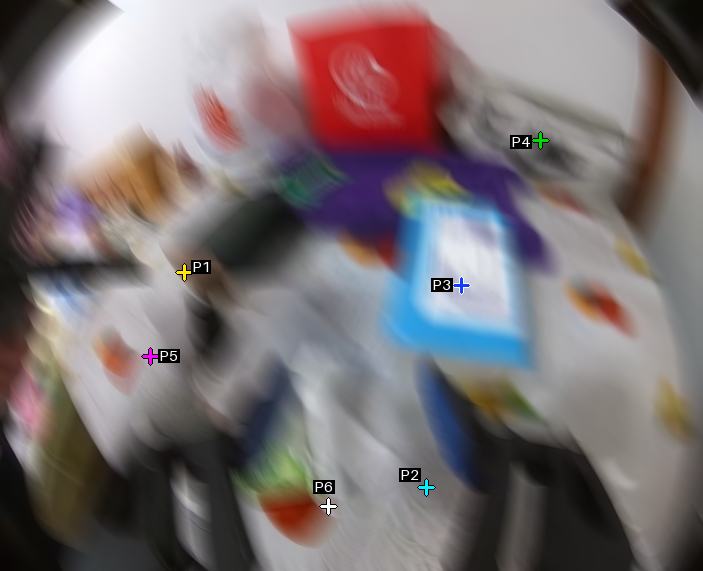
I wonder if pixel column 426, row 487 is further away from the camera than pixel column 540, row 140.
no
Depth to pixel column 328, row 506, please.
around 5 inches
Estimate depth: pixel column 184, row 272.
around 10 inches
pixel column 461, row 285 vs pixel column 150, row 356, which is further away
pixel column 150, row 356
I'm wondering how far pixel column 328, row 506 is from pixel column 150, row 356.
around 9 inches
